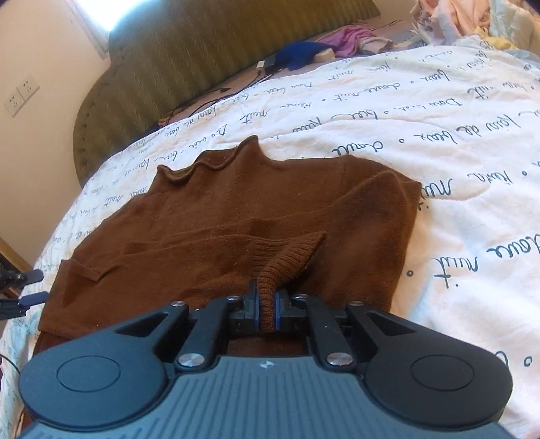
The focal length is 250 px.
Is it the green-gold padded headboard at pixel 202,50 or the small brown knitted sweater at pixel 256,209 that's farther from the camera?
the green-gold padded headboard
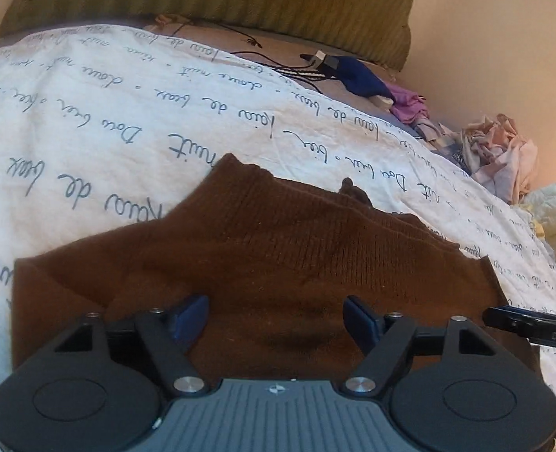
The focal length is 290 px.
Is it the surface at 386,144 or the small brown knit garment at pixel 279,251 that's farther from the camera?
the surface at 386,144
